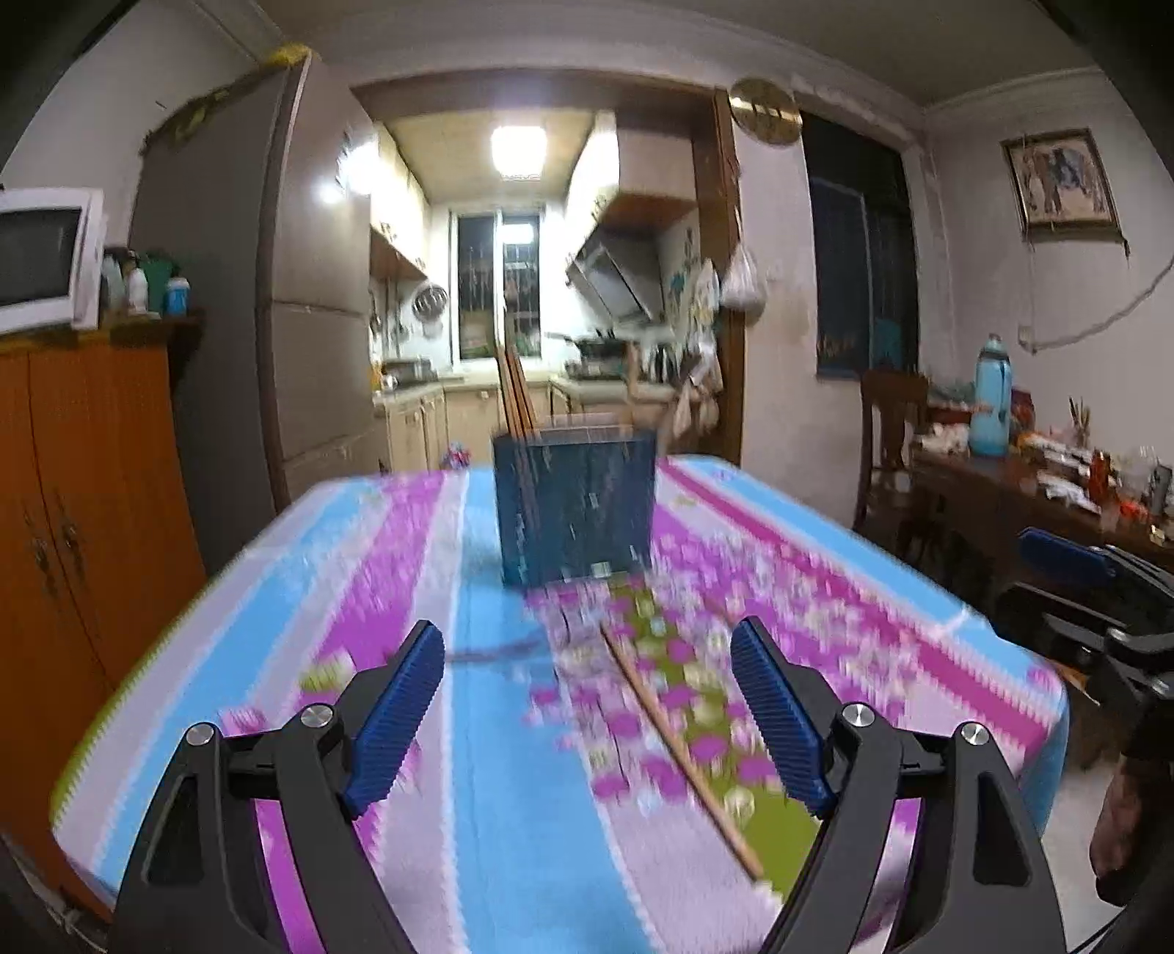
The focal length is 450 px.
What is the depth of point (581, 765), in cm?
21.8
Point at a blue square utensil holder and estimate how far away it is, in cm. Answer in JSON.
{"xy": [577, 507], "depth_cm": 38.3}
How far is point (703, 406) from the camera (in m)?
1.661
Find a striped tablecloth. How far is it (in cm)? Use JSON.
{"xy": [507, 808], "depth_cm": 18.8}
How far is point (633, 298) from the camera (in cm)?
226.1
